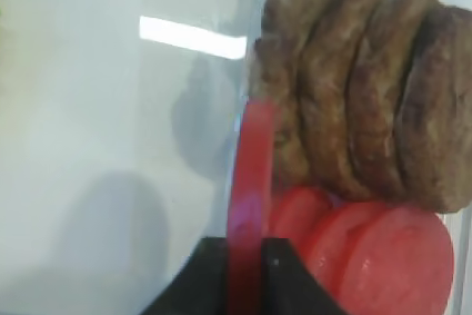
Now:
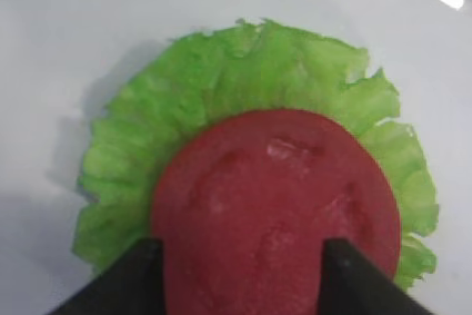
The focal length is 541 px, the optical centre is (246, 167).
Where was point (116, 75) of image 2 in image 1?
out of view
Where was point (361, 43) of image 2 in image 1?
out of view
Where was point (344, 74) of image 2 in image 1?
out of view
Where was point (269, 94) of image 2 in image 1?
out of view
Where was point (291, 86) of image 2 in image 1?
out of view
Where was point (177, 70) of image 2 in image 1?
out of view
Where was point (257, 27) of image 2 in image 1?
out of view
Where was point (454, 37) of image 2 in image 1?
out of view
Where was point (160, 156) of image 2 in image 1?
out of view
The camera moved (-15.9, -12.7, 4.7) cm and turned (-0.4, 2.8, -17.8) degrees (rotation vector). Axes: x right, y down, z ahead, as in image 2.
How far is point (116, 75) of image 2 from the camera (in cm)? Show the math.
Match in image 1: out of view, so can't triangulate
Depth by eye ≈ 19.0 cm
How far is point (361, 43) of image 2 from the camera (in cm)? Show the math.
Match in image 1: out of view, so can't triangulate
Depth by eye ≈ 20.4 cm
